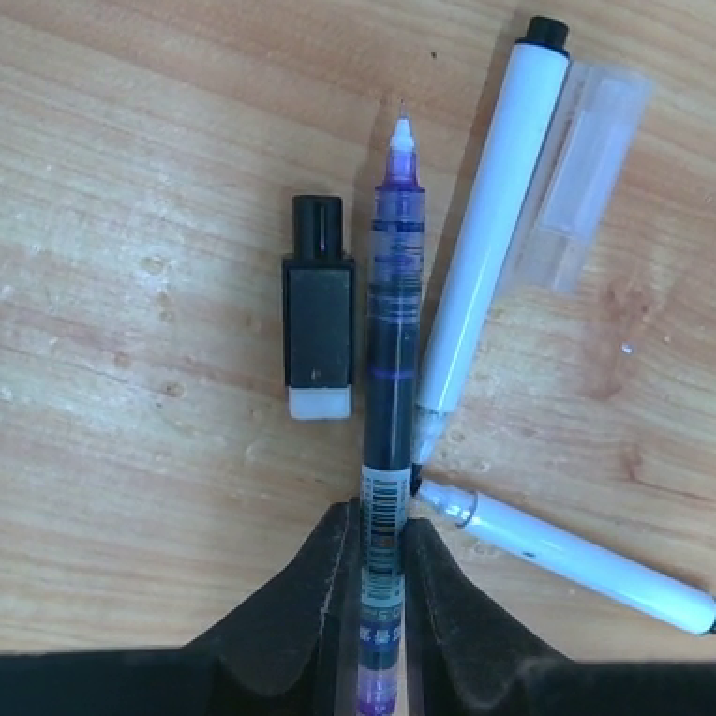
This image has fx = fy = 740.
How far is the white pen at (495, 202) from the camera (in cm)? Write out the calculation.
Physical span ≈ 8.5 cm
Opposite edges: (414, 468), (552, 20)
Apparent span = √((552 - 414)² + (468 - 20)²) = 469 px
Depth = focal length × physical span / apparent span = 740 × 8.5 / 469 = 13.4 cm
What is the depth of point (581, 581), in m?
0.165
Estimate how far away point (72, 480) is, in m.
0.146
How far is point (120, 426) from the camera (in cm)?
14.3
